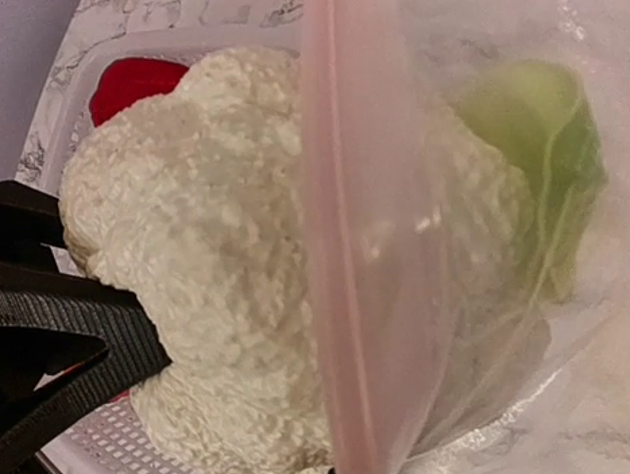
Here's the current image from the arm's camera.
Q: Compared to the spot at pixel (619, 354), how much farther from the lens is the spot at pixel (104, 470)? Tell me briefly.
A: Roughly 0.061 metres farther from the camera.
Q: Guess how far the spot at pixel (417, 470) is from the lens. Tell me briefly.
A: Around 0.293 metres.
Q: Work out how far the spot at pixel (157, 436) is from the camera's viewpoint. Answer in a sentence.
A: It's 0.097 metres away.
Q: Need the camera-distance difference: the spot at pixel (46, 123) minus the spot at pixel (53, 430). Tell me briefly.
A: About 0.470 metres.
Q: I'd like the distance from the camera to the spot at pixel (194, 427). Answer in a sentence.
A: The depth is 0.093 metres.
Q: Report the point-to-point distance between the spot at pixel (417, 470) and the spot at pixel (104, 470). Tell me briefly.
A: Close to 0.238 metres.
